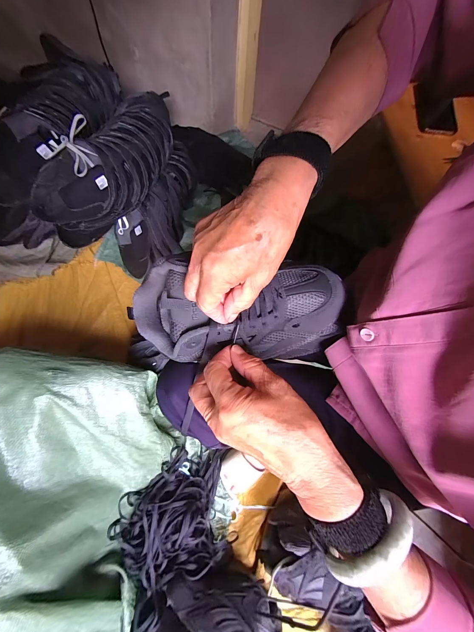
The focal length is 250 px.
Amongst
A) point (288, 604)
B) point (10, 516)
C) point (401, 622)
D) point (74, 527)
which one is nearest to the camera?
point (401, 622)

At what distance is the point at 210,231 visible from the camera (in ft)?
0.67

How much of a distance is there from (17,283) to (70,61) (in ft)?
2.15

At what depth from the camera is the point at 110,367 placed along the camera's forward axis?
495 millimetres

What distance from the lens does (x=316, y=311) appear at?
285mm

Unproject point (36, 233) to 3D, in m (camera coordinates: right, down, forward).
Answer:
(-0.656, -0.274, 0.787)

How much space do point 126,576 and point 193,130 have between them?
1410 millimetres

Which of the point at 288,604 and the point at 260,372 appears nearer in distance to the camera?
the point at 260,372

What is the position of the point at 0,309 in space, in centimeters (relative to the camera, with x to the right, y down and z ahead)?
(-76.2, -2.5, 77.9)

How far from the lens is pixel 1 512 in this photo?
379 mm

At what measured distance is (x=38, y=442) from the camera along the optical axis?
1.428 ft

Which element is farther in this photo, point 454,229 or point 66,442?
point 66,442

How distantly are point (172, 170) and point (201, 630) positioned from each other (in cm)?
115.1

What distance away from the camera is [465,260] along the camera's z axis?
7.81 inches

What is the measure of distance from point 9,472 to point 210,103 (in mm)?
1218

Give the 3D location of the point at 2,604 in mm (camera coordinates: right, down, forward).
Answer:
(-326, 399, 347)

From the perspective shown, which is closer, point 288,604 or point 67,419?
point 67,419

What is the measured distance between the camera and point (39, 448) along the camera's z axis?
17.21 inches

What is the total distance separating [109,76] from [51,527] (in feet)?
3.45

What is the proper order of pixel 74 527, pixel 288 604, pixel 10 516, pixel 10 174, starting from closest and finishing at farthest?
pixel 10 516 → pixel 74 527 → pixel 288 604 → pixel 10 174

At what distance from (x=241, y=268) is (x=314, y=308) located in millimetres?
126

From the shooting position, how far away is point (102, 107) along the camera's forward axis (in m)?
0.65

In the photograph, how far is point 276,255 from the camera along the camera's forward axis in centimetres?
20.3
